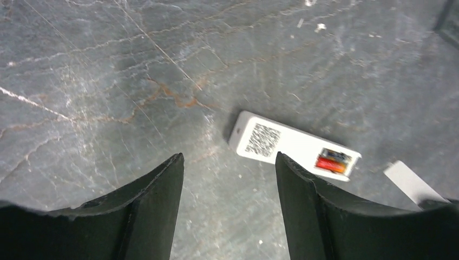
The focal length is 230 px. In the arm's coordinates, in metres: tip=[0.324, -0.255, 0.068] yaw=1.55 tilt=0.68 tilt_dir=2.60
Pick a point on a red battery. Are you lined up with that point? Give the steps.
Red battery: at (329, 164)
Spot straight below the gripper: (205, 135)
Error right in the image ≈ 0.125 m
Error up in the image ≈ -0.043 m
Image right, in the arm's axes = (cos(yaw), sin(yaw)) = (cos(1.55), sin(1.55)) = (0.021, 1.000)
Image up, in the arm's axes = (-sin(yaw), cos(yaw)) = (-1.000, 0.021)
Move = error right × image right + error up × image up = 0.125 × (0.021, 1.000) + (-0.043) × (-1.000, 0.021) = (0.046, 0.124) m
New position = tip + move = (0.324, -0.255) + (0.046, 0.124) = (0.370, -0.131) m
Length of the move = √(0.046² + 0.124²) = 0.132 m
Lined up (within 0.02 m)? 0.132 ≥ 0.02, so no
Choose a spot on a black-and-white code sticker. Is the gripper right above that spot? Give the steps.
Black-and-white code sticker: at (265, 136)
Spot straight below the gripper: (205, 135)
Error right in the image ≈ 0.046 m
Error up in the image ≈ -0.001 m
Image right, in the arm's axes = (cos(yaw), sin(yaw)) = (cos(1.55), sin(1.55)) = (0.021, 1.000)
Image up, in the arm's axes = (-sin(yaw), cos(yaw)) = (-1.000, 0.021)
Move = error right × image right + error up × image up = 0.046 × (0.021, 1.000) + (-0.001) × (-1.000, 0.021) = (0.002, 0.046) m
New position = tip + move = (0.324, -0.255) + (0.002, 0.046) = (0.326, -0.209) m
Length of the move = √(0.002² + 0.046²) = 0.046 m
Lined up (within 0.02 m)? 0.046 ≥ 0.02, so no
